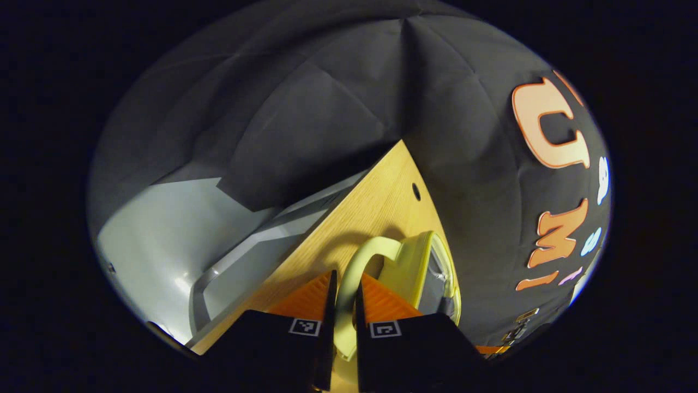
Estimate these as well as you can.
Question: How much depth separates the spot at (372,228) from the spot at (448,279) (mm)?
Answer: 47

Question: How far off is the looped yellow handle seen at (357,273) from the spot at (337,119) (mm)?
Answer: 549

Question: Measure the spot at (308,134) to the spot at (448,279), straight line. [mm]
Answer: 642

